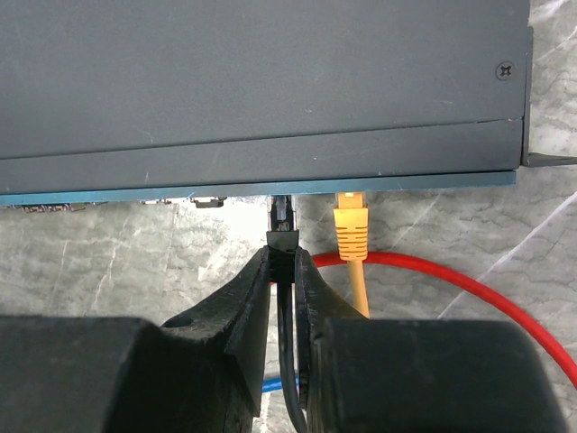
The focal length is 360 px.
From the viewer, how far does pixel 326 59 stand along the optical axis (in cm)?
11.7

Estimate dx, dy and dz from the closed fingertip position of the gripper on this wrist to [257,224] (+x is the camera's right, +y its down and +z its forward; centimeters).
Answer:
(-1.4, -1.4, 3.2)

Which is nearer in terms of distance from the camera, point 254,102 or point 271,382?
point 254,102

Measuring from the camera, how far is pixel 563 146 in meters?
0.14

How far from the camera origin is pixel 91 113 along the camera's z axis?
0.461ft

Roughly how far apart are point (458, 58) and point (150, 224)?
6.53 inches

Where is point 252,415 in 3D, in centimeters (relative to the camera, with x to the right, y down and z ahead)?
(-1.2, 5.5, 9.7)

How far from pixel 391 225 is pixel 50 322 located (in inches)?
5.86

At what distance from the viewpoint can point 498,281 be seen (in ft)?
0.53

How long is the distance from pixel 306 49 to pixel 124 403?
0.371 ft

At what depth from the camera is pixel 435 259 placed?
6.48 inches

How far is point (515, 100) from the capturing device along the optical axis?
10.7 cm

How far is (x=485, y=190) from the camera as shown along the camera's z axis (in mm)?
154

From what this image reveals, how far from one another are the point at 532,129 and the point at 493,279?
67mm

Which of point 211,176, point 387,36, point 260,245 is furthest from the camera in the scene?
point 260,245

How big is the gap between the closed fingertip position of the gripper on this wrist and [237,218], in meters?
0.04

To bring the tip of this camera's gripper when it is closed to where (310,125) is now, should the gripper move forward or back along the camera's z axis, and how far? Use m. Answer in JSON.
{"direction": "back", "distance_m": 0.027}

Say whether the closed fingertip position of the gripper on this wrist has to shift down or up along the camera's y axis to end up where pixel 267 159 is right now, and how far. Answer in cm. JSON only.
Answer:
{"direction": "up", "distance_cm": 3.8}

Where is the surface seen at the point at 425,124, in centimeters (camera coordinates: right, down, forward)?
(4.2, -2.9, 11.4)

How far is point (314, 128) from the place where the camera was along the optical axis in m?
0.12

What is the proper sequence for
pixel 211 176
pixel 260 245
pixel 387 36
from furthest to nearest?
pixel 260 245 → pixel 211 176 → pixel 387 36

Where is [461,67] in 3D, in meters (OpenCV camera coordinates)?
(0.051, -0.045, 0.108)

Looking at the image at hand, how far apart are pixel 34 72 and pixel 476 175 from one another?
0.17m

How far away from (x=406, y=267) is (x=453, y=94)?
0.08 meters

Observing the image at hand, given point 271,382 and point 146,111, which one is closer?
point 146,111

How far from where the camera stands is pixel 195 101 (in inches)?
5.11
